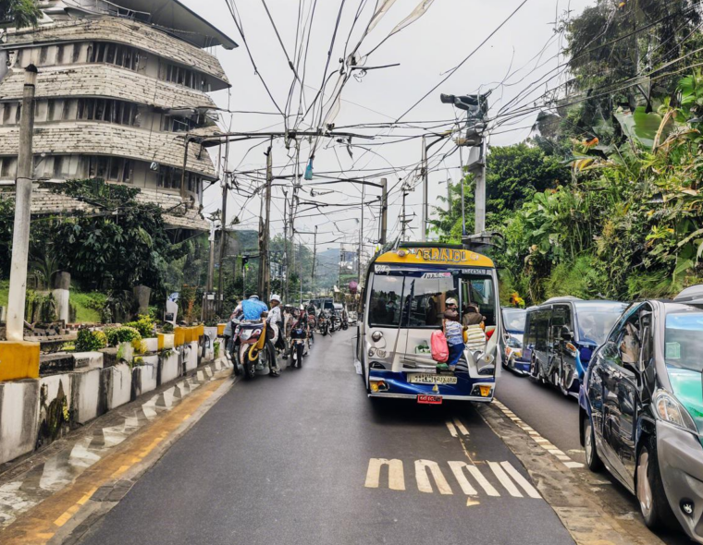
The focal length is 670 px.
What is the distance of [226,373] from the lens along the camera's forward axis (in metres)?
16.2

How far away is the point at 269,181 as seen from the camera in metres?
28.0

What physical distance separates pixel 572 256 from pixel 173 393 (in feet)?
61.0

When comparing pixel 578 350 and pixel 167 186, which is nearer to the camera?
pixel 578 350

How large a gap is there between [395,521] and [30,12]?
78.9 feet

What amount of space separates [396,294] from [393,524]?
19.0 ft

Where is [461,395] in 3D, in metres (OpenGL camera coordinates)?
(1.67, -1.88, -10.27)

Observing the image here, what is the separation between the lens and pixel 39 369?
8243 millimetres

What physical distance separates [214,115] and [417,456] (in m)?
36.6

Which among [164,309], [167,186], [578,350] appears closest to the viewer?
[578,350]

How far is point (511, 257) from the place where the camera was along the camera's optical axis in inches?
1261

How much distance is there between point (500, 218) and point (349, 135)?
2378cm

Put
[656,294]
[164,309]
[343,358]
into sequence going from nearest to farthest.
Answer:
[656,294] → [343,358] → [164,309]

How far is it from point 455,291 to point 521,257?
69.4ft

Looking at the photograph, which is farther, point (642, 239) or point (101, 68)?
point (101, 68)

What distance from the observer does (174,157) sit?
133 feet

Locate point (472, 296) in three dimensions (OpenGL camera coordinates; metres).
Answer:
(2.00, -0.39, -11.15)

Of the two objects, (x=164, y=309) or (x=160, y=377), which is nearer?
(x=160, y=377)

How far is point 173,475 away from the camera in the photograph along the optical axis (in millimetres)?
6728

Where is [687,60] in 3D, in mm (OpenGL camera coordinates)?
(10058, 6350, -20136)

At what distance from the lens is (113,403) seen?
10.3 meters

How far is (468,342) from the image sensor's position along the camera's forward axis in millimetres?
10360

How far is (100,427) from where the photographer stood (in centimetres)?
903
